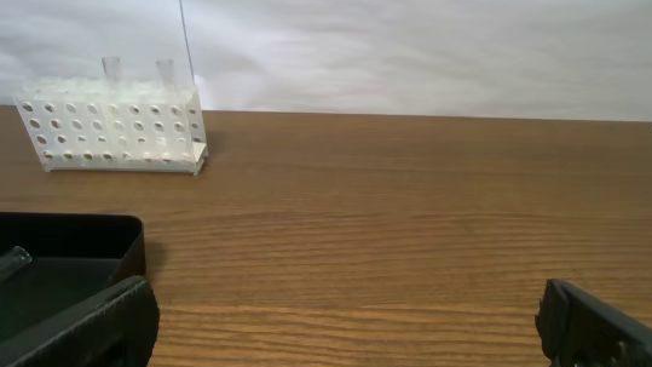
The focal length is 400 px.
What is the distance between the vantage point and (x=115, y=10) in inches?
21.87

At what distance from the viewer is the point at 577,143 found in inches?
22.07

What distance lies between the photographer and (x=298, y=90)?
0.61 metres

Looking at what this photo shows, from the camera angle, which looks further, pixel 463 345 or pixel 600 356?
pixel 463 345

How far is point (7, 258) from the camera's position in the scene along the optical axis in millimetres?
339

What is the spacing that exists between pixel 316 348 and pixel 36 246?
253mm

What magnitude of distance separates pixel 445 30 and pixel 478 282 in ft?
1.26

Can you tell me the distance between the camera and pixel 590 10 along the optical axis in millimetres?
539

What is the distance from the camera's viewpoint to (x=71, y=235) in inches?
13.33

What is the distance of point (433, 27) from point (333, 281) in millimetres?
410

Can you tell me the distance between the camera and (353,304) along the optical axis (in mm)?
311

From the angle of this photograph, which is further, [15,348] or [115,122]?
[115,122]

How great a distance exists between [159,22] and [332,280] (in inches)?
17.80

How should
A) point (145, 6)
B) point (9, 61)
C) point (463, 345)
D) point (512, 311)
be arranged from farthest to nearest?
point (9, 61) → point (145, 6) → point (512, 311) → point (463, 345)

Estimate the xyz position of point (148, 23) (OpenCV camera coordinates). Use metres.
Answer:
(-0.249, -0.224, 0.564)

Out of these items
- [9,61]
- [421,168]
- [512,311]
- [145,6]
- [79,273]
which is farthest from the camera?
[9,61]

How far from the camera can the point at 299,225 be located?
15.52 inches

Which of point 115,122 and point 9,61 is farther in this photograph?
point 9,61

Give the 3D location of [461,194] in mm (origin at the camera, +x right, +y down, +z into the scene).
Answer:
(155, 12, 445)

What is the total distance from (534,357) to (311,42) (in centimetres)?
47.8

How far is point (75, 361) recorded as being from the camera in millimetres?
73

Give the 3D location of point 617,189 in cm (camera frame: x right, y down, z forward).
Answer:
(35.4, 0.7, 45.6)

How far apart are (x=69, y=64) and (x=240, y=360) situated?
545 mm
